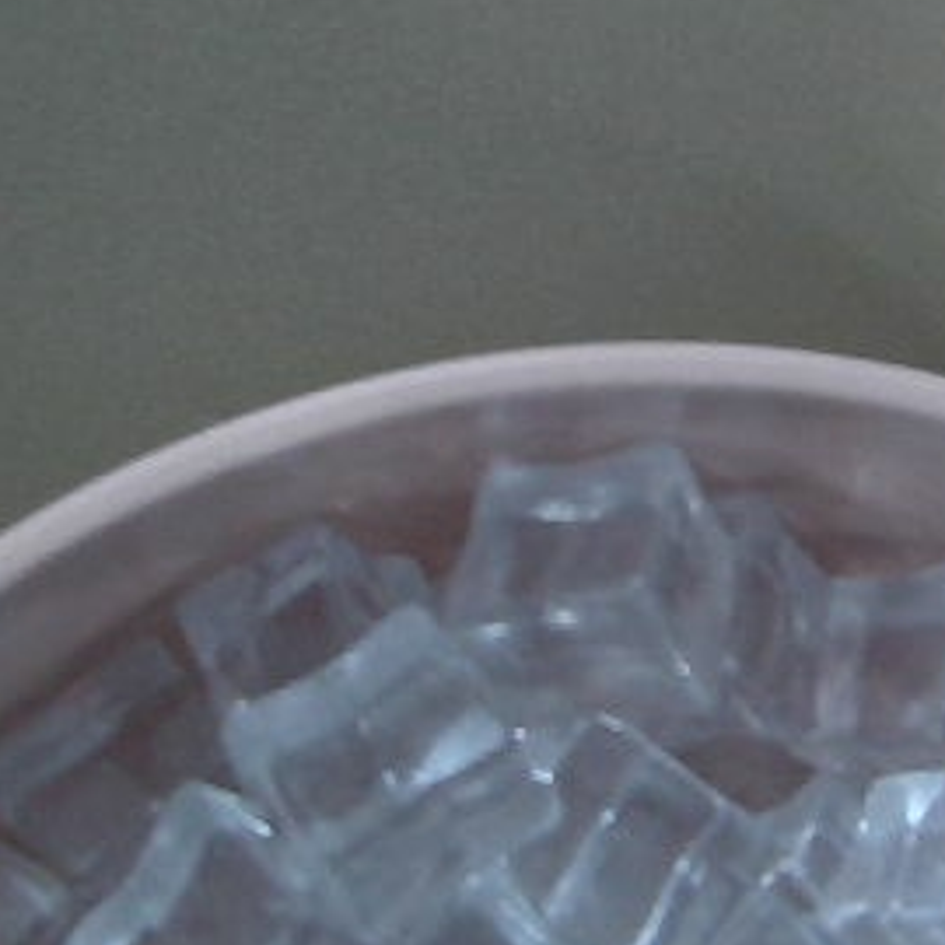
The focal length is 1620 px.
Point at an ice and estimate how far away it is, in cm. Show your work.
Location: (589, 589)
Edge pixels: (466, 539), (727, 606)
Apparent size = sqrt((727 - 466)^2 + (606 - 539)^2) = 269 px
True size ≈ 2.9 cm
Depth = focal length * true size / apparent size = 1620 * 2.9 / 269 = 17.5 cm
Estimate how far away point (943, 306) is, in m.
0.234
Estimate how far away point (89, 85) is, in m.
0.227
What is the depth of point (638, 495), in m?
0.169
